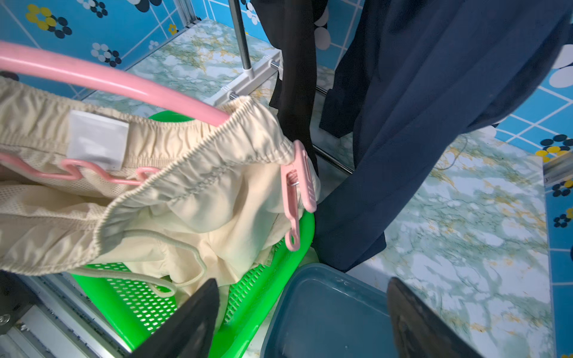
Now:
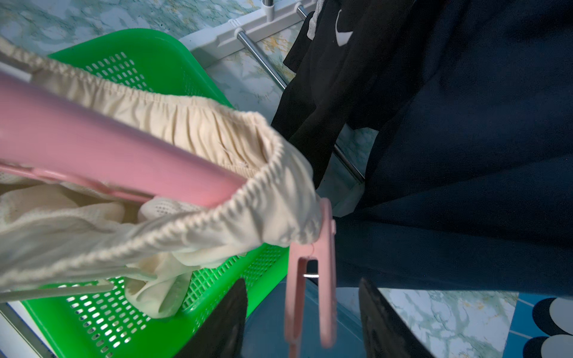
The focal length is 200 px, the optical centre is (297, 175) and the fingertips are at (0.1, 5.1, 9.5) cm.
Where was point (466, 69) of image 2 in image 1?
[384, 58]
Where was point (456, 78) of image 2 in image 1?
[382, 65]
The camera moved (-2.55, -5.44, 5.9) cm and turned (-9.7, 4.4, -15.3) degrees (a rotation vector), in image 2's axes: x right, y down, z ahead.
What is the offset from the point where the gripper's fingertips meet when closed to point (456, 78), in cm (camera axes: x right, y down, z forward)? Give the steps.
Same point in image 1: (382, 65)
Lens distortion: small, but non-square pixels can throw off triangulation
Depth ~ 20.2 cm
Right of the camera ~ 16.0 cm
Down from the camera ~ -9.1 cm
Offset = (right, down, depth) - fingertips = (16.0, -9.1, 20.2) - (0.1, 5.1, 9.5) = (15.9, -14.2, 10.7) cm
Would the fingertips close on that exact spot? no
